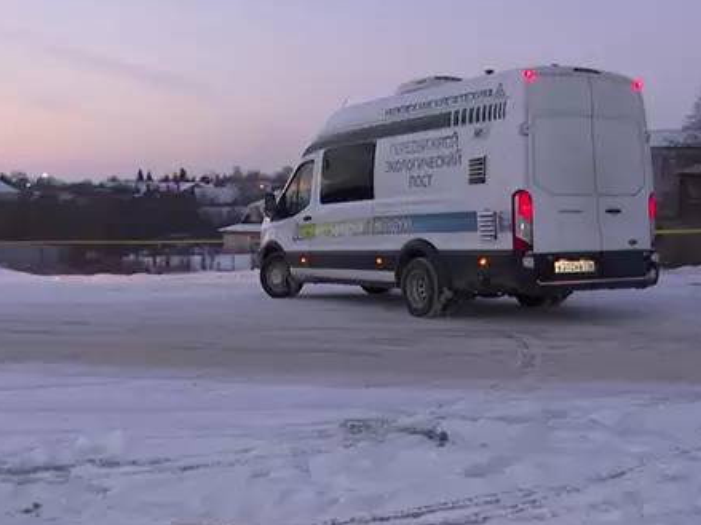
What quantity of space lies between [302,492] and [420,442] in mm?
1093

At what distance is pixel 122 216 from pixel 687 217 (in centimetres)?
2816

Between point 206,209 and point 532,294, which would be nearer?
point 532,294

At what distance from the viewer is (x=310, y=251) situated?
1482 centimetres

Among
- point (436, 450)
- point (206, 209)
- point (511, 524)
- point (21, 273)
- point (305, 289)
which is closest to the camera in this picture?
point (511, 524)

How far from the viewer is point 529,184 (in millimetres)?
11097

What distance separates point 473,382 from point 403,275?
5.06m

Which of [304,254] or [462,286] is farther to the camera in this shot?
[304,254]

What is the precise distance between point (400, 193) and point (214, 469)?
806 cm

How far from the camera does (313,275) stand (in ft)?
48.7

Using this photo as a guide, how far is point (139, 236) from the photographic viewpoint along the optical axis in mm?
32692

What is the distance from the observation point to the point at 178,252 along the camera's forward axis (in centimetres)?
2959

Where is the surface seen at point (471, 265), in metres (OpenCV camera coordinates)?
(1.47, 0.04, 11.73)

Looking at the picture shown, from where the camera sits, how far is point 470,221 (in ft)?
38.6

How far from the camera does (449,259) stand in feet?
39.6

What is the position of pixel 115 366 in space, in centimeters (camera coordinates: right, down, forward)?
(-212, 94, 885)

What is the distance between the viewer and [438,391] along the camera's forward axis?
739 centimetres

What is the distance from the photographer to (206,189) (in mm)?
59318

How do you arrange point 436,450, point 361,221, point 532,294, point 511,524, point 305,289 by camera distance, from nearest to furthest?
point 511,524 < point 436,450 < point 532,294 < point 361,221 < point 305,289

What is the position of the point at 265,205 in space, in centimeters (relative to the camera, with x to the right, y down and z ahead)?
(-140, -95, 1605)

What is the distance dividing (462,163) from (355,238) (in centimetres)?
251

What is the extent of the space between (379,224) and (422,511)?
8.89 m

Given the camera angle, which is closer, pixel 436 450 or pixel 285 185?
pixel 436 450
